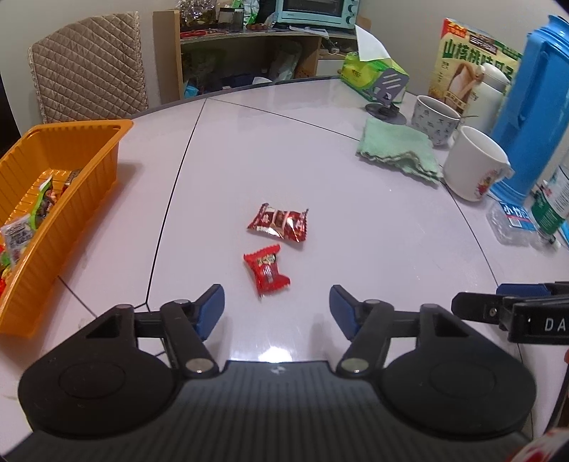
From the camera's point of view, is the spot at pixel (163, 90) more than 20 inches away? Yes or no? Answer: yes
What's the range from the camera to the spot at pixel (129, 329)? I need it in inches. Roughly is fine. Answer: 3 inches
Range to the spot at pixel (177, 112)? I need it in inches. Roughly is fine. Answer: 16 inches
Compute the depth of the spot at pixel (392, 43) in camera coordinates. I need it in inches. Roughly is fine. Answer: 36 inches
